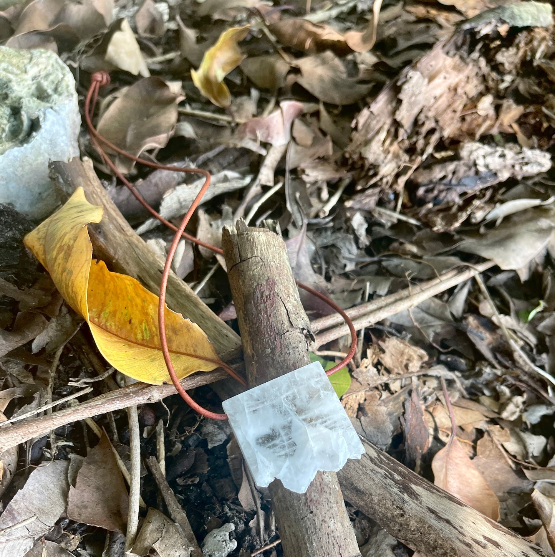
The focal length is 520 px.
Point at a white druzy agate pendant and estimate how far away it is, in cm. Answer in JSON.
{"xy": [292, 428], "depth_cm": 15.8}
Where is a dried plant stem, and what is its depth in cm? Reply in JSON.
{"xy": [390, 304], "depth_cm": 22.3}
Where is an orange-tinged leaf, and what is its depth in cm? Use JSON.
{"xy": [115, 301], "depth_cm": 17.0}
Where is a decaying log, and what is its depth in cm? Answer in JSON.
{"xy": [139, 255], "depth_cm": 20.5}
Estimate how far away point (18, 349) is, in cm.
18.6
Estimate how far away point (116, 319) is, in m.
0.170
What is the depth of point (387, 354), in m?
0.229
